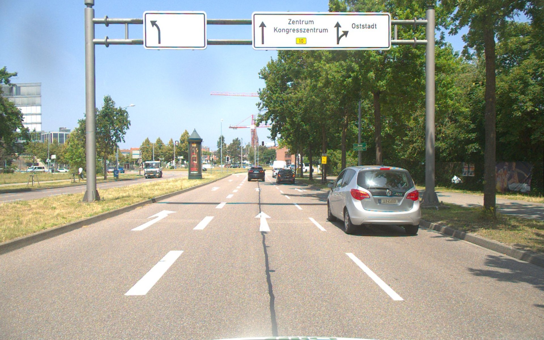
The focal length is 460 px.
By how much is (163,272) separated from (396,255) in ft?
13.6

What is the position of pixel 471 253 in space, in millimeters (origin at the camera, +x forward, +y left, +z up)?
(8415, -3588, -1508)

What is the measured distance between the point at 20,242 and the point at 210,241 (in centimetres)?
353

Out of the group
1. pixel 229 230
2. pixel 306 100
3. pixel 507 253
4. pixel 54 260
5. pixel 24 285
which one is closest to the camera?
pixel 24 285

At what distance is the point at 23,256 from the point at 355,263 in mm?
5612

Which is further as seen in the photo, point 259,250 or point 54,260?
point 259,250

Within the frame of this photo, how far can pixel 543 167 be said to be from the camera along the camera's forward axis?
24.0 m

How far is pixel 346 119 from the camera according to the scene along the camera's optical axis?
3228cm

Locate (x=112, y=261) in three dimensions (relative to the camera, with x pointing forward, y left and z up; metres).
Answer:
(7.34, 2.64, -1.45)

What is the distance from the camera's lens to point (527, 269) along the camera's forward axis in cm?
717

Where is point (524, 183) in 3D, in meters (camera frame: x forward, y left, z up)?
(25.08, -13.57, -0.83)

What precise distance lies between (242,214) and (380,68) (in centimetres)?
1110

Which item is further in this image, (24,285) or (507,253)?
(507,253)

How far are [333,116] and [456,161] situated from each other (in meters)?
9.00

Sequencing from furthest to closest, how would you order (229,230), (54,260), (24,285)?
1. (229,230)
2. (54,260)
3. (24,285)

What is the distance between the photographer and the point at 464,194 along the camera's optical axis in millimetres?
21889

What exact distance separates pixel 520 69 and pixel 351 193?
16.0m

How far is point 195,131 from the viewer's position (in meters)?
51.0

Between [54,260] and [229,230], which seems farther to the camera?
[229,230]

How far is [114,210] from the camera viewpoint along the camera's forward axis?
47.2 ft

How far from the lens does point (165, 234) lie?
10.4m

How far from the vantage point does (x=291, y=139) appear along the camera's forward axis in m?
62.2

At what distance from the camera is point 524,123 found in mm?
21805
